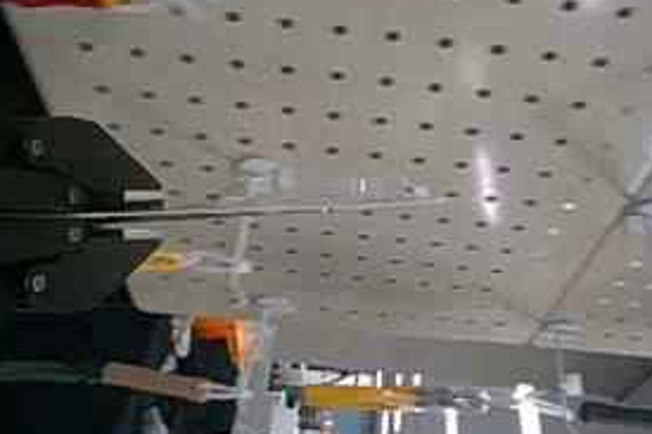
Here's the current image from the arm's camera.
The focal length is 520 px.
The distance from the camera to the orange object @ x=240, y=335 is 66.6 inches.
